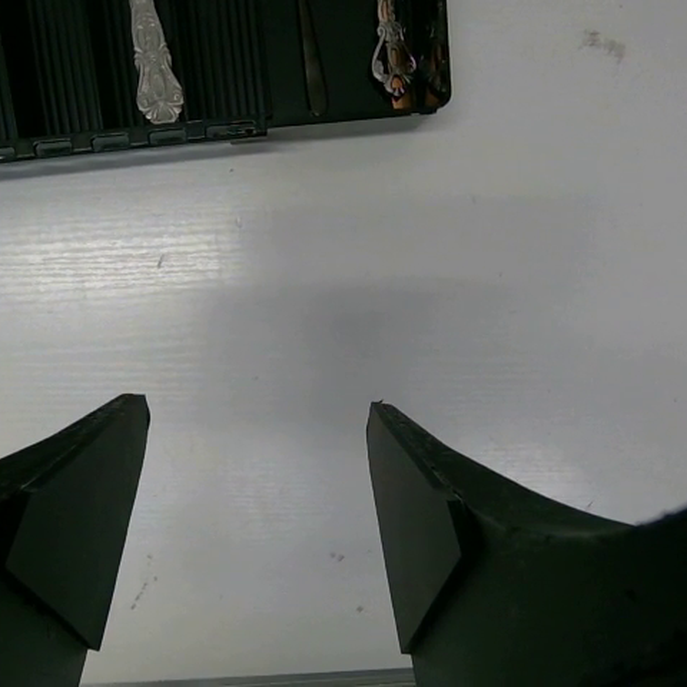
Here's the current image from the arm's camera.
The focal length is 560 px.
Relative to the gripper, how far over to the left or right is the silver utensil near (159,93)? A rough figure will do. Left by 6 cm.
Let me know the depth of the silver utensil near (159,93). A rough figure will do. 30 cm.
